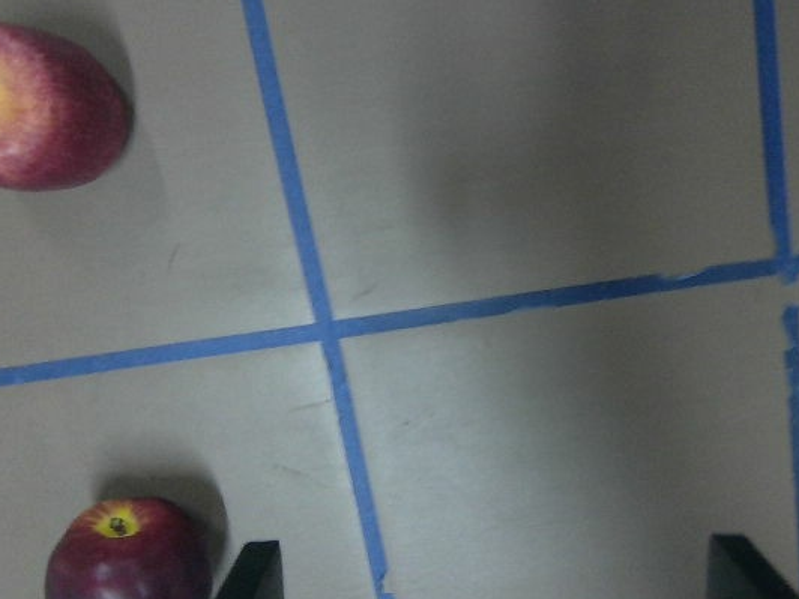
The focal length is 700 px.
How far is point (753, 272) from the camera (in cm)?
34.6
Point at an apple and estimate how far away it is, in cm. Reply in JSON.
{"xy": [39, 113], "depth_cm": 28.4}
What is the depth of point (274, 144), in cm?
33.0
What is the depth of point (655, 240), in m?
0.342
